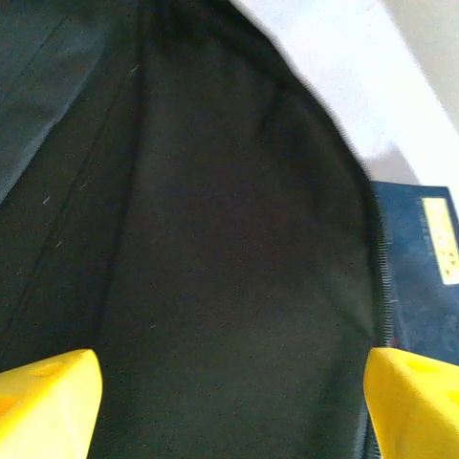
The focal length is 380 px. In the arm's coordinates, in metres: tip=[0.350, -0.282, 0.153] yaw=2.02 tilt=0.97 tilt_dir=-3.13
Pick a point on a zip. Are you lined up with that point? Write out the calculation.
Zip: pixel (382, 288)
Going straight down, the gripper lands at: (139, 371)
Error right in the image ≈ 0.134 m
Error up in the image ≈ 0.044 m
Image right, in the arm's axes = (cos(yaw), sin(yaw)) = (cos(2.02), sin(2.02)) = (-0.434, 0.901)
Image up, in the arm's axes = (-sin(yaw), cos(yaw)) = (-0.901, -0.434)
Move = error right · image right + error up · image up = 0.134 · (-0.434, 0.901) + 0.044 · (-0.901, -0.434) = (-0.098, 0.102) m
Goal = tip + move = (0.350, -0.282) + (-0.098, 0.102) = (0.252, -0.180) m
Distance to move = √((-0.098)² + 0.102²) = 0.141 m
Lined up (within 0.02 m)? 0.141 ≥ 0.02, so no
